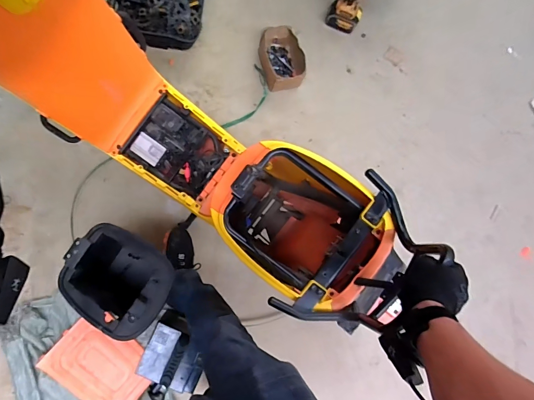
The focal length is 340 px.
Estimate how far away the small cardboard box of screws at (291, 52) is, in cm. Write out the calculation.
Edges: (281, 25), (281, 90)
Actual size ≈ 25.1 cm
Size in the image = 90 - 25 = 65 px
Distance = focal length * actual size / size in the image = 340 * 25.1 / 65 = 131.3 cm
